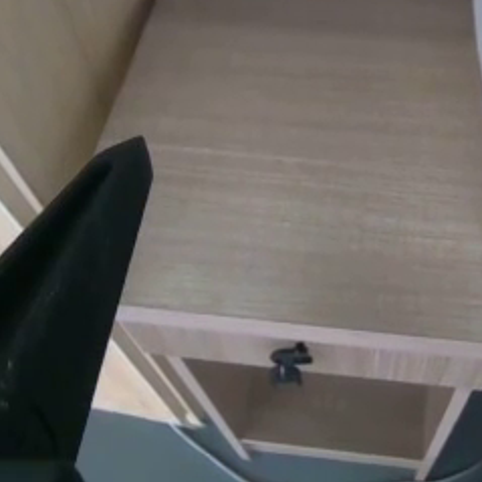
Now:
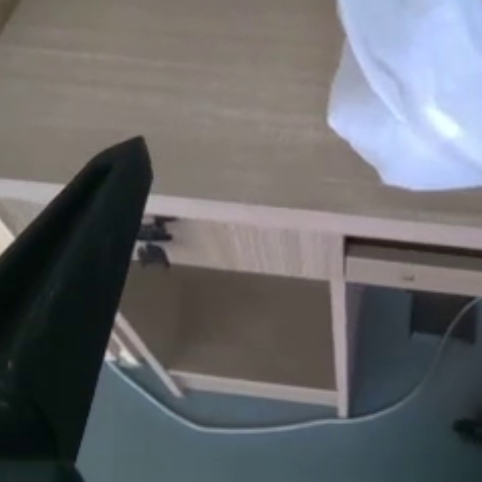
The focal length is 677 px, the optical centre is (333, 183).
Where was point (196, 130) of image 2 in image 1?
[344, 244]
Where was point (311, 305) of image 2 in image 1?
hidden
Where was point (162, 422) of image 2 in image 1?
out of view
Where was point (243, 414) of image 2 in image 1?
[314, 479]
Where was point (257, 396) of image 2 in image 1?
[328, 459]
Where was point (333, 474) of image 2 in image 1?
out of view
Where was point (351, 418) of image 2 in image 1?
out of view
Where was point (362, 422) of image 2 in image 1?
out of view
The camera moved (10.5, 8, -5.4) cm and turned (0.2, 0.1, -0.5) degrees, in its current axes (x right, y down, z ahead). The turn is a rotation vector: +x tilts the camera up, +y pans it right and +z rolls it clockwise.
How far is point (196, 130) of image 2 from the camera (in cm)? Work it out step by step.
Same point in image 1: (344, 244)
Lens distortion: small
With the camera's turn undone = (344, 244) rotated by (-0.2, -0.1, 0.5) degrees = (342, 246)
Parallax in x = 342 - 196 = 146 px
Pixels from centre = 342 - 333 = 9 px
Depth = (focal length * move right - pixels from centre * move ahead) / parallax = (677 * 10.5 - 9 * (-5.4)) / 146 = (7108.5 - (-48.6)) / 146 = 7157.1 / 146 = 49.0 cm
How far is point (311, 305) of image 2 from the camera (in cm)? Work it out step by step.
Same point in image 1: hidden, so can't triangulate
Depth: about 101.1 cm
